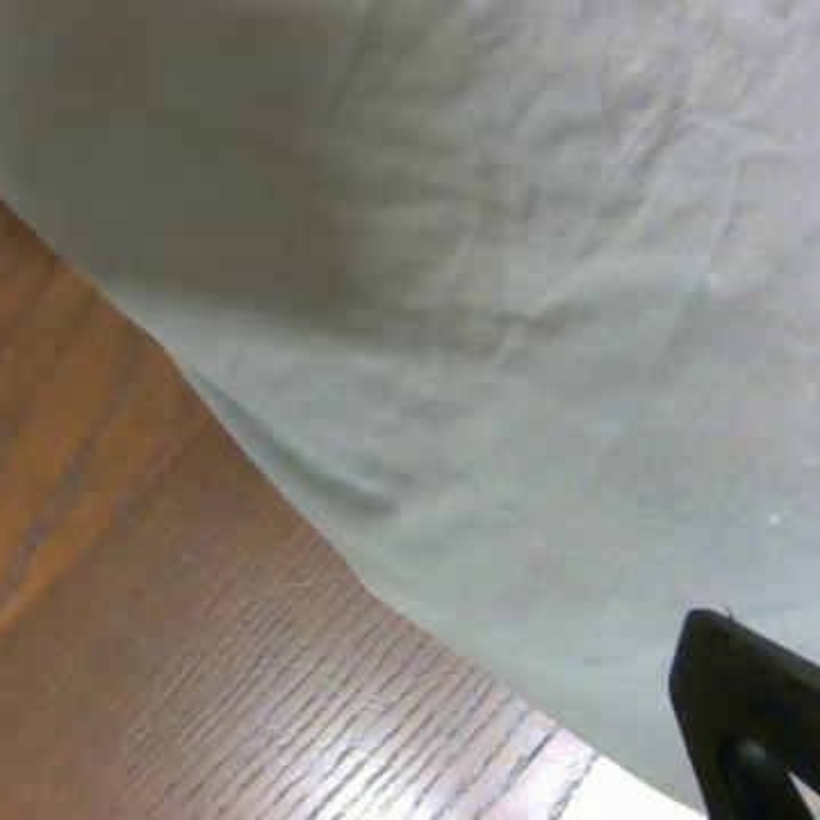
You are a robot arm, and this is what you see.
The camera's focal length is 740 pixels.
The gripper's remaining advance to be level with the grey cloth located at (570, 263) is 11.2 cm.
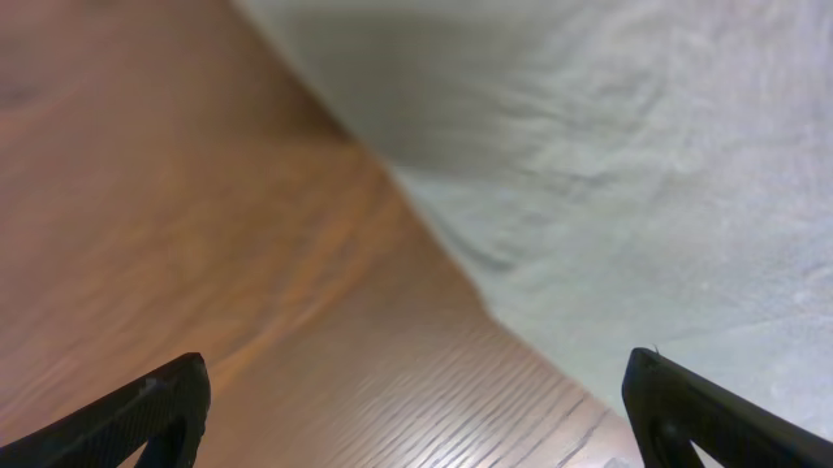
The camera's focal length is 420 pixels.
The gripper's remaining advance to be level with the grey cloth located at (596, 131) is 14.9 cm.
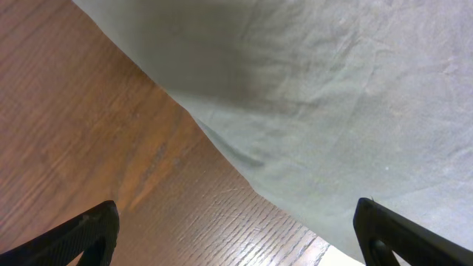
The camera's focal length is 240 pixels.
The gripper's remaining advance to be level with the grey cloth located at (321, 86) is 11.2 cm.
